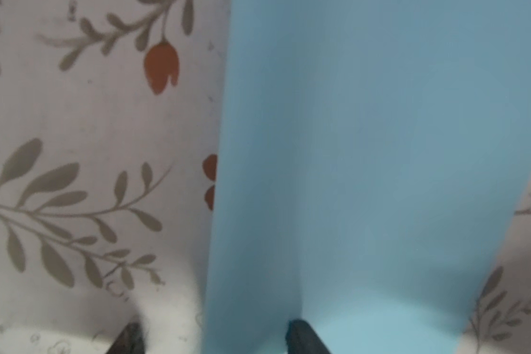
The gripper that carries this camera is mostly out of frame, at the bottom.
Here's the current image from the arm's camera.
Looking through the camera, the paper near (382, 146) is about 84 mm away.
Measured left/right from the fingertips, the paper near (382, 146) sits 44 mm to the right.
